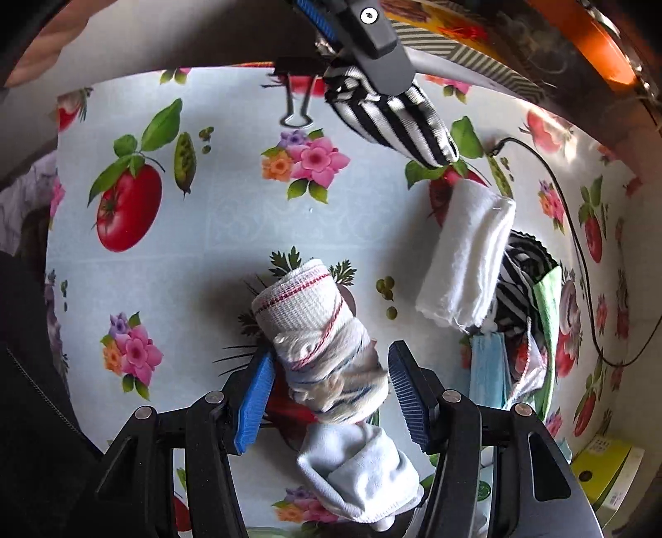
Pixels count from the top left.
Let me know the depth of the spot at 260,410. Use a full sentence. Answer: From the lens, the spot at 260,410 is about 8.8 centimeters away.
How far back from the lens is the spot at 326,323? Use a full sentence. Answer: Measured from the camera, the spot at 326,323 is 10.7 centimeters away.
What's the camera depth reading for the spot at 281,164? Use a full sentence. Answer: Along the camera's viewing axis, the spot at 281,164 is 15.1 centimeters out.
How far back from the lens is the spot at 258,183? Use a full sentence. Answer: The spot at 258,183 lies at roughly 14.8 centimeters from the camera.
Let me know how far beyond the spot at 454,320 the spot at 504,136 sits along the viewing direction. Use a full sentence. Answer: Depth-wise, the spot at 504,136 exceeds the spot at 454,320 by 5.1 centimeters.
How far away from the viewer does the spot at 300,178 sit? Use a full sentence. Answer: The spot at 300,178 lies at roughly 15.2 centimeters from the camera.
